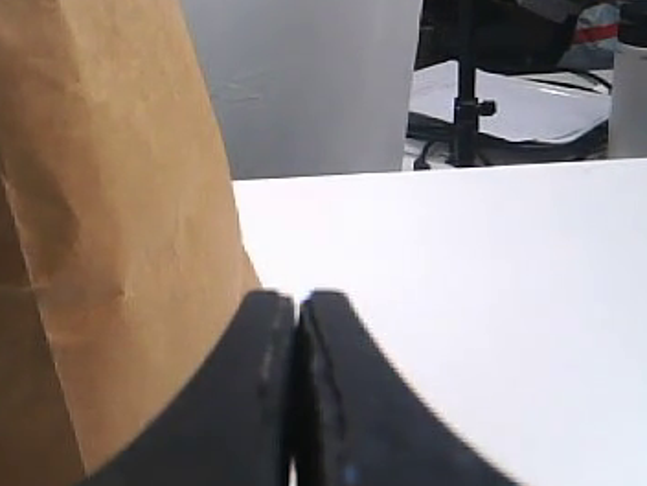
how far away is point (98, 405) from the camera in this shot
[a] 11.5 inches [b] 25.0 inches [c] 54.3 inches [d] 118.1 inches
a
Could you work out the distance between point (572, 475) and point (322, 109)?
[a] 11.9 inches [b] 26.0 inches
b
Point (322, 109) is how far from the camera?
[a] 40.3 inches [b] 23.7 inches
a
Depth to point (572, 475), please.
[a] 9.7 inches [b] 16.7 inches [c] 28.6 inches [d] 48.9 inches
b
